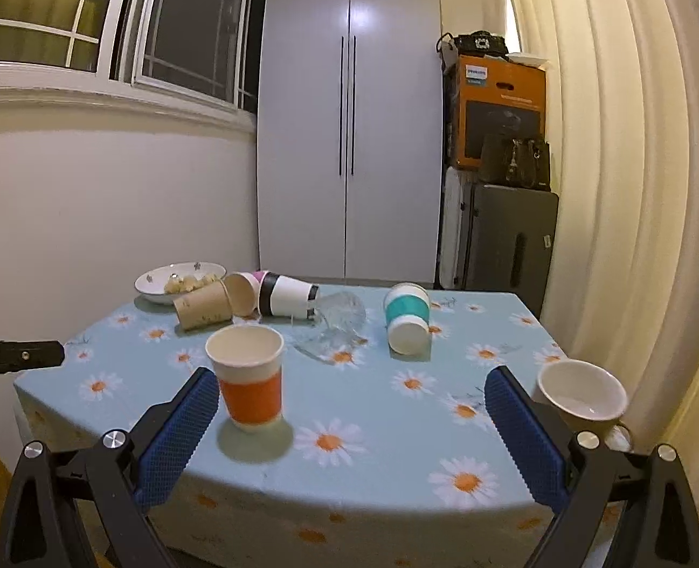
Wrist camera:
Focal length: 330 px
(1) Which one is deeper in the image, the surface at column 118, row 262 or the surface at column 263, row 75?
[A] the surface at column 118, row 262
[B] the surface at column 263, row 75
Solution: B
